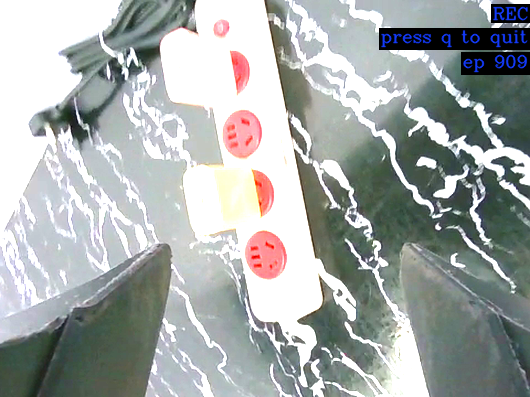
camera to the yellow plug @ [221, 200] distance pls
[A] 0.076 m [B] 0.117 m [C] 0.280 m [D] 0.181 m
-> C
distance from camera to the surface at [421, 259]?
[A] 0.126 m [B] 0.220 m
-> A
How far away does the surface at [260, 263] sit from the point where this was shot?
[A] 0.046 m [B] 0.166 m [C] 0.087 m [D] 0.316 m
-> D
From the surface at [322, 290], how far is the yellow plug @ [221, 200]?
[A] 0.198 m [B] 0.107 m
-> B
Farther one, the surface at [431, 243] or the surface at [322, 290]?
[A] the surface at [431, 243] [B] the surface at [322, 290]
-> B
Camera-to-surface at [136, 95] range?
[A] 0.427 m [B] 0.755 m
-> A
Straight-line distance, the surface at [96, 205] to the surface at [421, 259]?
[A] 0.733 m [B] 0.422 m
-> B
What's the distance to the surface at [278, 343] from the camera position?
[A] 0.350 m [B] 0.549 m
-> A
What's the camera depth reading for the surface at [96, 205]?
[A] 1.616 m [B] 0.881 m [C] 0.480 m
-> C
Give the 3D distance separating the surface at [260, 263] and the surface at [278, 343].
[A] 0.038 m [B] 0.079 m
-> B
